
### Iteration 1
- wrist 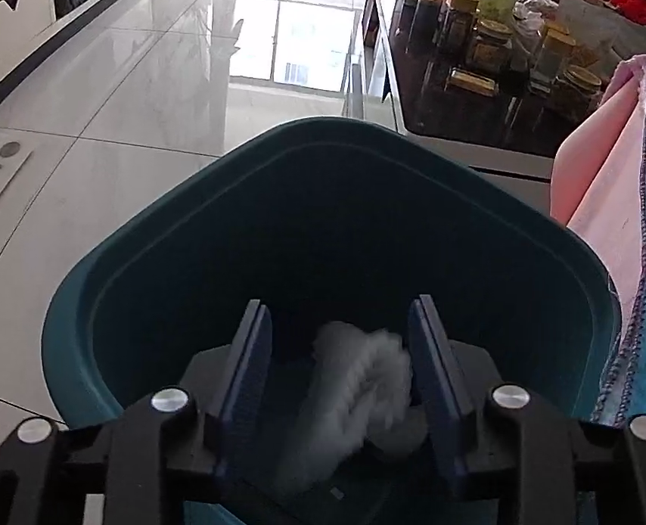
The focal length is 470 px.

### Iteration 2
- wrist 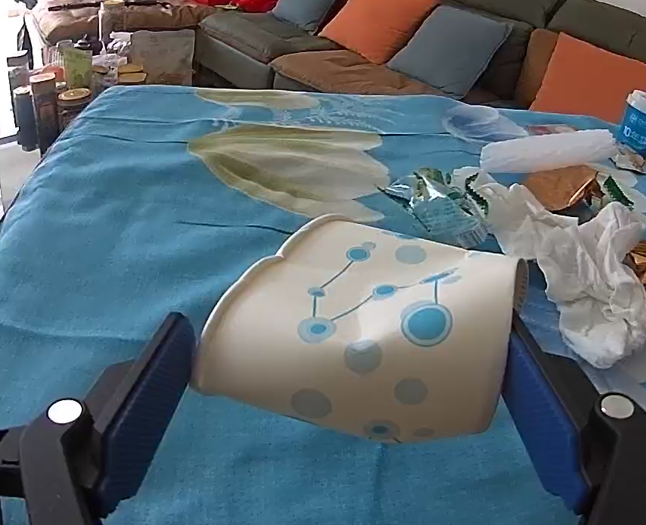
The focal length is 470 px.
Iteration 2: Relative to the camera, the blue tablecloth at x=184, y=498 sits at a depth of 14 cm.
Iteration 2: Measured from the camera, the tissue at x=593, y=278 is 23 cm away.
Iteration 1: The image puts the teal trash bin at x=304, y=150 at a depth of 22 cm.
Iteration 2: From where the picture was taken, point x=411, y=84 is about 155 cm away.
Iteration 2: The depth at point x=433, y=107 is 47 cm.
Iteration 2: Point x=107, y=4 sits 143 cm from the camera.
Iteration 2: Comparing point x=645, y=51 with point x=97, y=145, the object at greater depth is point x=645, y=51.
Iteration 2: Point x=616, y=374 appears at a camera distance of 21 cm.
